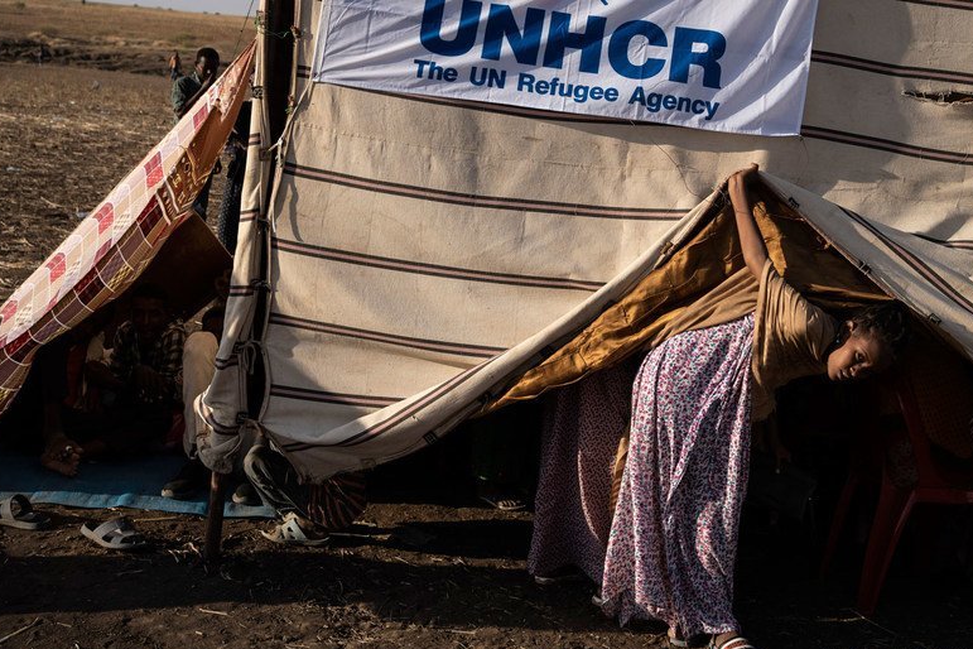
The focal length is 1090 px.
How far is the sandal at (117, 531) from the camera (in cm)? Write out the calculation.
Opposite edges: (79, 529), (146, 543)
Real size ~ 24.9 cm
Apparent size = sqrt((146 - 79)**2 + (543 - 529)**2) = 68 px
Distance from the camera = focal length * real size / apparent size = 1090 * 24.9 / 68 = 399.1 cm
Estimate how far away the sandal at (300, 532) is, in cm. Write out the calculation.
Opposite edges: (261, 531), (331, 537)
Real size ~ 26.4 cm
Apparent size = sqrt((331 - 261)**2 + (537 - 531)**2) = 70 px
Distance from the camera = focal length * real size / apparent size = 1090 * 26.4 / 70 = 411.1 cm
